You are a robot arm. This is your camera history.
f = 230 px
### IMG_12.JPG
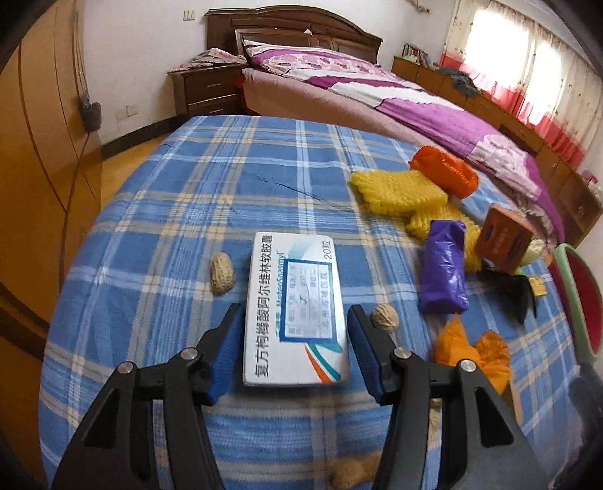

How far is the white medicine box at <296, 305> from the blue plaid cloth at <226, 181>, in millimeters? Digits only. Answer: 143
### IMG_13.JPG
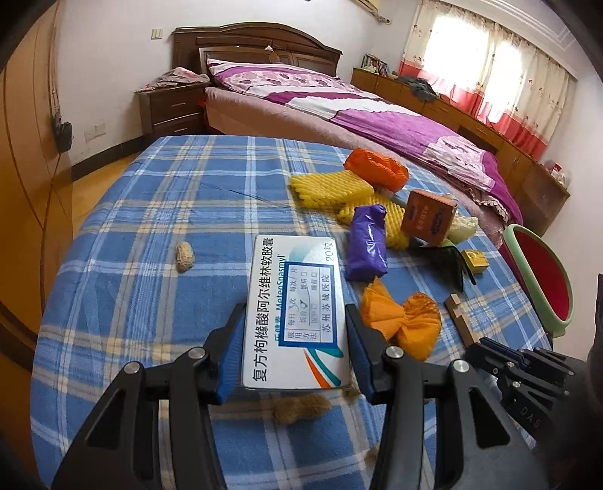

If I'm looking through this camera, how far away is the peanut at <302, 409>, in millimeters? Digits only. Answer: 103
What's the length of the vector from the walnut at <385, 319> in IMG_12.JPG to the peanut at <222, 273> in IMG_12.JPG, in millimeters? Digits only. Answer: 100
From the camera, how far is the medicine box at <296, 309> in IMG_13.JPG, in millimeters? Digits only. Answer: 109
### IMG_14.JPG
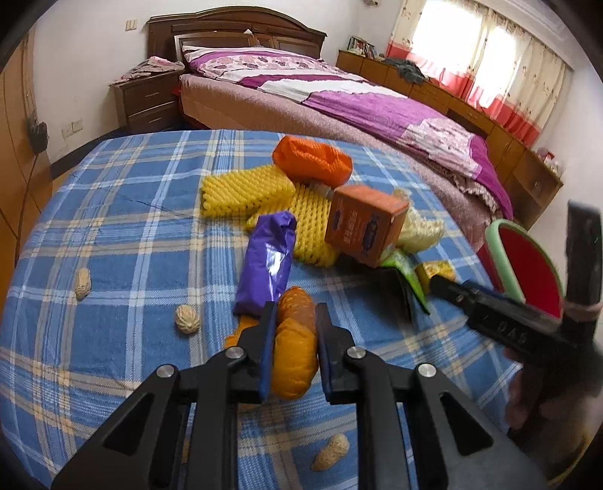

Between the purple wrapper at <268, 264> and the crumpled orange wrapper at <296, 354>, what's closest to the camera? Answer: crumpled orange wrapper
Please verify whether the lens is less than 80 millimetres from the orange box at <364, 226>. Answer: No
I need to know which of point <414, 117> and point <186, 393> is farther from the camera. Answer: point <414, 117>
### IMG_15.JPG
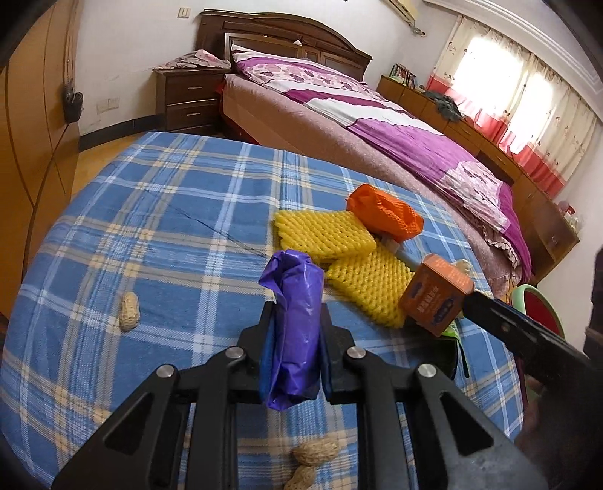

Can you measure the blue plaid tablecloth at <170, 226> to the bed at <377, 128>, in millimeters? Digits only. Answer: 906
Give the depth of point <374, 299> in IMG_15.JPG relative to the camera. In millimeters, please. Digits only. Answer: 181
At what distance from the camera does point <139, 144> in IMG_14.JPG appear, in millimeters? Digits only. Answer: 263
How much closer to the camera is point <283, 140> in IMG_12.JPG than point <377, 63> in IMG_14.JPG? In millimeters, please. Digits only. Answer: 1943
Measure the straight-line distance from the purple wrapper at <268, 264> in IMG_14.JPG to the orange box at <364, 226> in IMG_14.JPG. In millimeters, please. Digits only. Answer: 70
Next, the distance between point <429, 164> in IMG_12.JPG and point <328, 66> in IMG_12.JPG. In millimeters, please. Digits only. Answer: 1687
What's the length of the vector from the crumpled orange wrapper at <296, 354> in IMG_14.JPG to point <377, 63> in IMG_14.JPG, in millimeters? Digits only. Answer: 3457
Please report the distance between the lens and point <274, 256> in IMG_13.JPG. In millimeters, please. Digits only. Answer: 129
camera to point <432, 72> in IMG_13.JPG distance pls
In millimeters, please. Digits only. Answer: 2136
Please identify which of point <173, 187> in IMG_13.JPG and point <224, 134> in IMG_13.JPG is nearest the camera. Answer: point <173, 187> in IMG_13.JPG
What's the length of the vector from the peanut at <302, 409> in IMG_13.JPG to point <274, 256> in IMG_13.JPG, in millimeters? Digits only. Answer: 87
